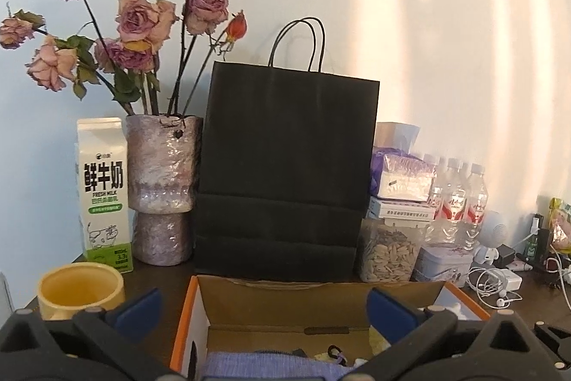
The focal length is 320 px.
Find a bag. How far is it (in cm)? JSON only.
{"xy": [288, 138], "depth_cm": 46.2}
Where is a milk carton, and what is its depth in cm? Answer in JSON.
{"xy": [102, 144], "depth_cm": 40.0}
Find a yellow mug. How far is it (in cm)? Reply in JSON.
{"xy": [71, 288], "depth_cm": 30.6}
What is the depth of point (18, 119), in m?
0.53
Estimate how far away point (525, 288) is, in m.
0.50
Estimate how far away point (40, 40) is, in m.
0.49
